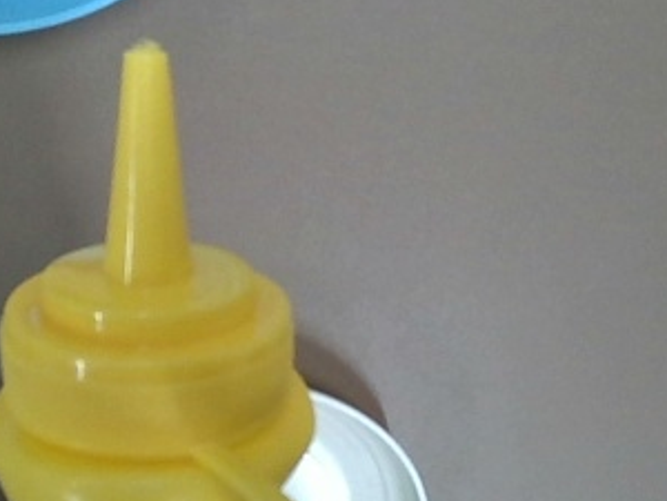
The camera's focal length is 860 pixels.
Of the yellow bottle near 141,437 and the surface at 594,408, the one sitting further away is the surface at 594,408.
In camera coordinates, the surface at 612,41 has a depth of 34.7 cm.
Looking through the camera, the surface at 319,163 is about 33.9 cm away.
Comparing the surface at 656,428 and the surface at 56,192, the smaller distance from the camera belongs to the surface at 56,192.
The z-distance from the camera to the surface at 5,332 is 10.1 cm.
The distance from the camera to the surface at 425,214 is 36.0 cm.
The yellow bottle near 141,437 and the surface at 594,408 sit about 36.5 cm from each other.
